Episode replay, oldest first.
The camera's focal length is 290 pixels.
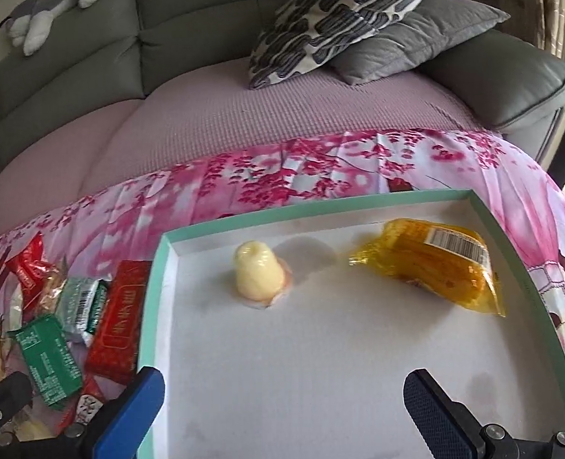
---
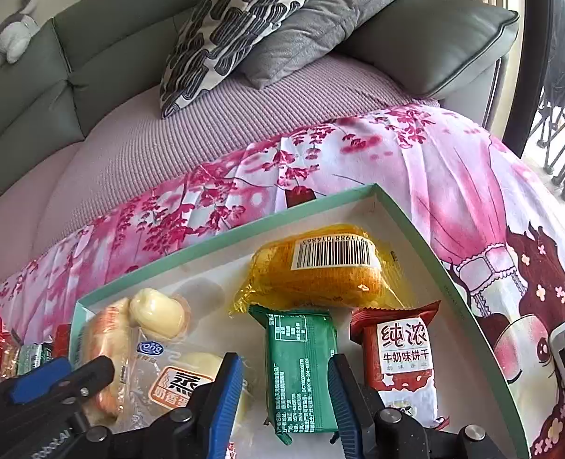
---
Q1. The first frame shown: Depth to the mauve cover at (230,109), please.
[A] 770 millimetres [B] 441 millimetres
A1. [B]

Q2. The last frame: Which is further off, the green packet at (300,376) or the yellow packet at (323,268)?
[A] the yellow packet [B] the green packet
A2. [A]

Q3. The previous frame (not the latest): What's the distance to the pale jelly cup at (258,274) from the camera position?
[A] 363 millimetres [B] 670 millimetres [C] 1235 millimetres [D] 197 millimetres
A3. [D]

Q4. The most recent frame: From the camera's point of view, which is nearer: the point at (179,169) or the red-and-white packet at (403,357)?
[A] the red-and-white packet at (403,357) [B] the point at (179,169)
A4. [A]

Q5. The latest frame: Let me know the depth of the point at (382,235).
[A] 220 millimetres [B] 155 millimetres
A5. [A]

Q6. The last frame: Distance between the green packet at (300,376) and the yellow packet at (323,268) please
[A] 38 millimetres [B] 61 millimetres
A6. [B]

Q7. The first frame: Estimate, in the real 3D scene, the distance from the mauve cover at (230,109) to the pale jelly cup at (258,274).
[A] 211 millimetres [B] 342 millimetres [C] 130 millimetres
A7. [B]

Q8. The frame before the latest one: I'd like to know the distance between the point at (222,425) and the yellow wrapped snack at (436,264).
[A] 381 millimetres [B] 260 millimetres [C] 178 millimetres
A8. [C]

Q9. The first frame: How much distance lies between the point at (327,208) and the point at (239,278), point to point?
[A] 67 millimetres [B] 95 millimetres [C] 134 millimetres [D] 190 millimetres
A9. [B]

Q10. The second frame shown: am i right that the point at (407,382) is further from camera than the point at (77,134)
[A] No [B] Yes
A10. [A]

